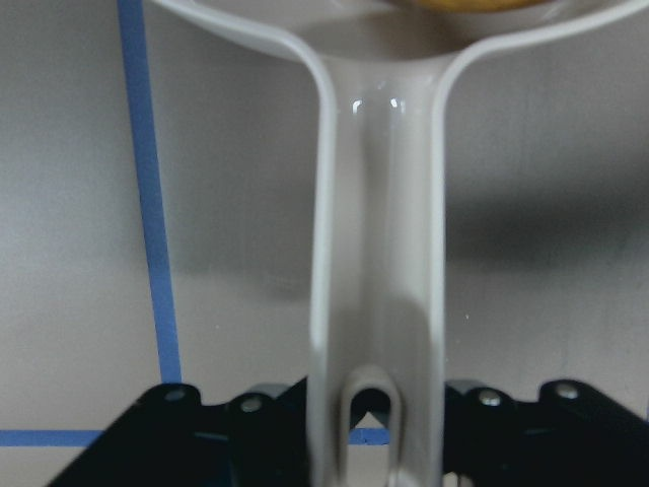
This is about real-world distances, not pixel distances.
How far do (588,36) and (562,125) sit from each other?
35mm

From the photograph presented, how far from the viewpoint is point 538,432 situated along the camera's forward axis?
102mm

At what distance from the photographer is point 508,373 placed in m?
0.225

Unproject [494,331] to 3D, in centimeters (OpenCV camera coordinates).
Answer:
(7.5, 4.1, 21.9)

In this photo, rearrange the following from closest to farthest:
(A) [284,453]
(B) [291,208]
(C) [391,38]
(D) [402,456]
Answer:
(A) [284,453], (D) [402,456], (C) [391,38], (B) [291,208]

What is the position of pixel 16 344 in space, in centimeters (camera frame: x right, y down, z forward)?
(-14.7, 4.7, 22.0)

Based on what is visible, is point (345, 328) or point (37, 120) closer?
point (345, 328)

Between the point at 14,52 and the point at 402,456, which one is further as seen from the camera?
the point at 14,52

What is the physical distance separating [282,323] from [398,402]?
98 millimetres

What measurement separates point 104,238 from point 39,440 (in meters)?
0.112

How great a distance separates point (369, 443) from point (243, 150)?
15.3 centimetres

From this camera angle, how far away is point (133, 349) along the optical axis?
0.220 metres

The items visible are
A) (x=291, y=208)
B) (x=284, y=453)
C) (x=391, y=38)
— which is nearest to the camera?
(x=284, y=453)

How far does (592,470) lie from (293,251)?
0.142 m

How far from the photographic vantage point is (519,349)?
22.2 centimetres

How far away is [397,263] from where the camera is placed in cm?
16.1

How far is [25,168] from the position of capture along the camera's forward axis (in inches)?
7.85

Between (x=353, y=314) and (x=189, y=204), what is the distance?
0.094 metres

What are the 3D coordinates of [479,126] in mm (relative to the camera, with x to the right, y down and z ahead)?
(61, -48, 197)

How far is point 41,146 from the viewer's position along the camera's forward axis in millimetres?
197

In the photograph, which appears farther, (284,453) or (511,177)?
(511,177)

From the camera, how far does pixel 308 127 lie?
196 mm

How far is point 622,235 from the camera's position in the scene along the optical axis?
0.209 m
